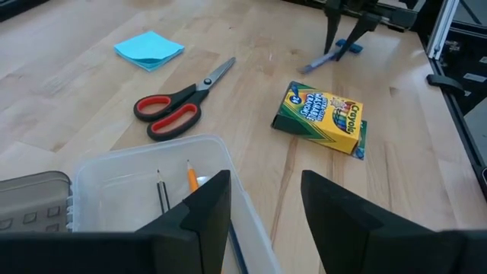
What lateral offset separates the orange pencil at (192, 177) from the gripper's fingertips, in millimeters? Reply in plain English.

Measured left/right from the fingertips, the orange pencil at (192, 177) sits 62 mm to the left.

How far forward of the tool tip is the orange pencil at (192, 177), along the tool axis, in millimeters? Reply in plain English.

The forward distance from the fingertips along the approach axis to the orange pencil at (192, 177) is 118 mm.

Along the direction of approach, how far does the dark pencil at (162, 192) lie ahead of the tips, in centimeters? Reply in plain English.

The approach-axis offset between the TCP and the dark pencil at (162, 192) is 10.7 cm.

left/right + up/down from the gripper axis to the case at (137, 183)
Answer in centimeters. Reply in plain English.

In the gripper frame, pointing the fingers straight at the case at (137, 183) calls for a shift of 11.7 cm to the left and 6.7 cm down.

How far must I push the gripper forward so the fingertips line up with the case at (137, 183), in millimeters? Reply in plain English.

The along-axis distance from the fingertips to the case at (137, 183) works out to 115 mm.

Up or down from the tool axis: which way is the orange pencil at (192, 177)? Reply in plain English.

In the gripper's own frame, pointing straight at the orange pencil at (192, 177) requires the gripper to move down.

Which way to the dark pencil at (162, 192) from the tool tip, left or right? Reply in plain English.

With the gripper as reference, the dark pencil at (162, 192) sits to the left.

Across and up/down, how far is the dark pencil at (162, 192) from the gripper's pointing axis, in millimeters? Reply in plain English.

The alignment correction needed for the dark pencil at (162, 192) in the end effector's frame is 90 mm to the left and 74 mm down.

